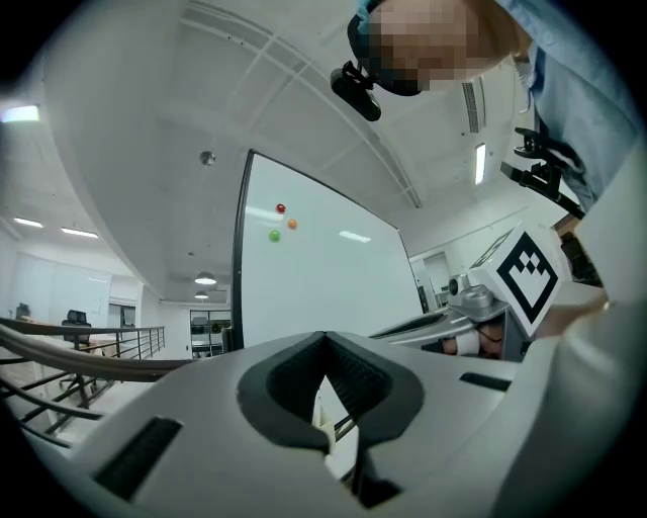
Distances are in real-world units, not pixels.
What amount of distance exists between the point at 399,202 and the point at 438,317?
4337mm

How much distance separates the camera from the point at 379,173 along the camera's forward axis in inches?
107.57

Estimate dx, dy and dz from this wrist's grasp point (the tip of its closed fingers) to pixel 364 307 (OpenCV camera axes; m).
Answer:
(0.145, 0.128, 0.441)

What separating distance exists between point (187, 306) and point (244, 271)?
5.278 m

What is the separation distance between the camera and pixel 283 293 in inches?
14.04

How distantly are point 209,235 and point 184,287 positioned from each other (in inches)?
88.11

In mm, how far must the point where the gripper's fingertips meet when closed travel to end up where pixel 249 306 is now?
249

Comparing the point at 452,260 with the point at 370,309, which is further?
the point at 452,260

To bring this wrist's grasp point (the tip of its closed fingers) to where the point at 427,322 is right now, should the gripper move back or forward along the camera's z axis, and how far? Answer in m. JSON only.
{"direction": "forward", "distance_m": 0.041}

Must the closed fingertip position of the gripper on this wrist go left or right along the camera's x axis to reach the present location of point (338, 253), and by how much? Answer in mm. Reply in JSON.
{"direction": "right", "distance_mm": 44}

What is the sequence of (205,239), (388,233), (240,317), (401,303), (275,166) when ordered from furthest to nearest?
1. (205,239)
2. (388,233)
3. (401,303)
4. (275,166)
5. (240,317)

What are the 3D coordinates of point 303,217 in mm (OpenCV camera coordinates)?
(-68, -143, 503)

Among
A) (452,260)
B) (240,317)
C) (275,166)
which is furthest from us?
(452,260)

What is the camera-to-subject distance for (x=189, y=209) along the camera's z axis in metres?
2.319

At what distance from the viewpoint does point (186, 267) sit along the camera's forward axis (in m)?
3.494

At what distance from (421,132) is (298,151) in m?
2.080

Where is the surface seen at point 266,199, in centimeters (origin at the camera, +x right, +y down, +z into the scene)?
(-17.1, -17.7, 42.1)

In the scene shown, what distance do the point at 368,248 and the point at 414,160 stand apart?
2.970 metres

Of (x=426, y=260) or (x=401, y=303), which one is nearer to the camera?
(x=401, y=303)

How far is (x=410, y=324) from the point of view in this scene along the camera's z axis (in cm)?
16.5

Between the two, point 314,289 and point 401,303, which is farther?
point 401,303

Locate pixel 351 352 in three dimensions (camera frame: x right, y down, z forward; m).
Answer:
(0.015, 0.051, 0.075)

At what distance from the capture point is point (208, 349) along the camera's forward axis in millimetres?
3496

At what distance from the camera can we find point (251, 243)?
0.346 m

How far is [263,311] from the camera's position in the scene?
0.310m

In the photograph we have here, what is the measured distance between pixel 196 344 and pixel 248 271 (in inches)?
208.26

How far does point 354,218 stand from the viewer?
0.752m
